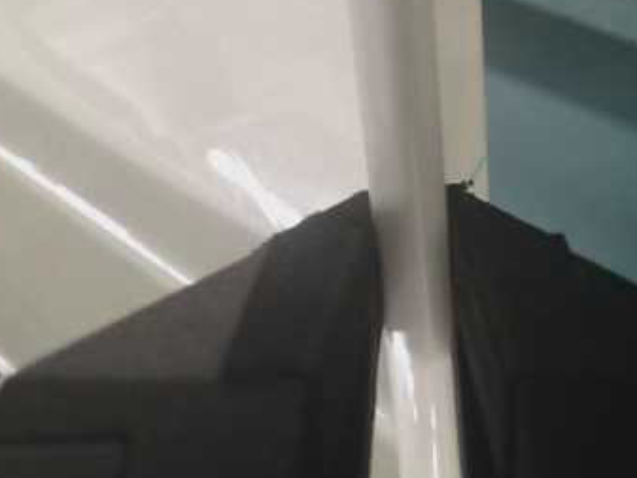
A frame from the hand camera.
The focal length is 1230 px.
<question>Quick check: how far is pixel (568, 206) from pixel (611, 106)?
A. 6 cm B. 3 cm</question>
<answer>B</answer>
<question>Does pixel (568, 206) sit beyond the 60 cm mark from the camera?
A. No B. Yes</question>
<answer>A</answer>
<question>How much distance separates the camera from pixel (496, 97)?
A. 16 cm B. 7 cm C. 33 cm D. 69 cm</question>
<answer>C</answer>
<question>Range to pixel (552, 46)?
A. 31 cm B. 110 cm C. 58 cm D. 207 cm</question>
<answer>A</answer>
<question>Compute the norm of the vector from pixel (547, 27) to pixel (513, 80).</question>
<answer>2 cm</answer>
<question>What's the depth of pixel (547, 27) in this frame?
A. 64 cm B. 30 cm C. 14 cm D. 7 cm</question>
<answer>B</answer>
